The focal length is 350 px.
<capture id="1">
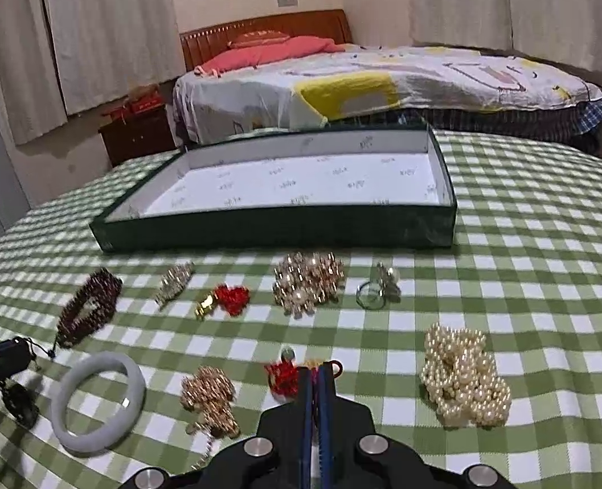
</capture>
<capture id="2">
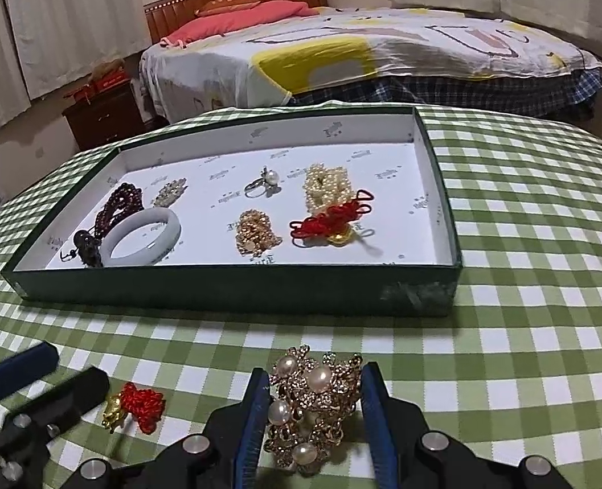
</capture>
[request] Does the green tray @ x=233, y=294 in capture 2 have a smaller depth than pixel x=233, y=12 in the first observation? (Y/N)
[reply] Y
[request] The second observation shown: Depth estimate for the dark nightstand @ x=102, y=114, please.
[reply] About 182.6 centimetres
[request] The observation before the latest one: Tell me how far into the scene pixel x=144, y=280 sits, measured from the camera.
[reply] About 26.8 centimetres
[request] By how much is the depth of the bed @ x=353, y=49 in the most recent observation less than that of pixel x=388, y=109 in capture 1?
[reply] 13.8 centimetres
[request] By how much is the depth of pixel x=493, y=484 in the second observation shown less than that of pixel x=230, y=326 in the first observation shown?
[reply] 15.1 centimetres
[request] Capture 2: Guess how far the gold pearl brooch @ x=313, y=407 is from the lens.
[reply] About 10.7 centimetres
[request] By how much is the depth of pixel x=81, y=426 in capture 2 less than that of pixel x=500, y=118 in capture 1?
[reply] 67.4 centimetres
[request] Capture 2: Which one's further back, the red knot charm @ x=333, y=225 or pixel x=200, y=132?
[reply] Pixel x=200, y=132
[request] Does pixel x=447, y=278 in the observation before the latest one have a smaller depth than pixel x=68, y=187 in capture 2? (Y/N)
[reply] Y
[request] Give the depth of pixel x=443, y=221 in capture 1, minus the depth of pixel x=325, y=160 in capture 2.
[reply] -7.9 centimetres
